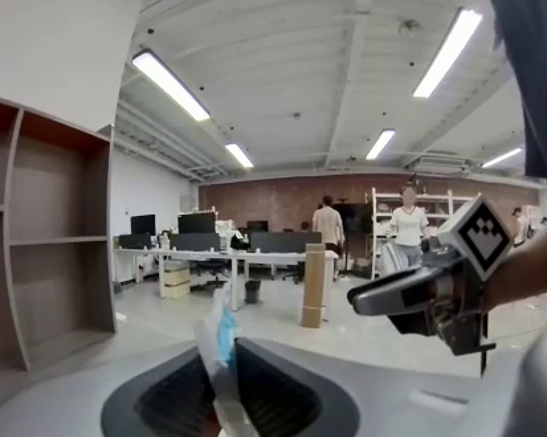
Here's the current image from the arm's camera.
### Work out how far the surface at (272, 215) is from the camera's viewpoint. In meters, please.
~5.42 m.

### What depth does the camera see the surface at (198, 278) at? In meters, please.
~3.86 m.

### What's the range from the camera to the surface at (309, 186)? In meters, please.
~5.34 m.

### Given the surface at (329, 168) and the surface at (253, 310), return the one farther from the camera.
The surface at (329, 168).

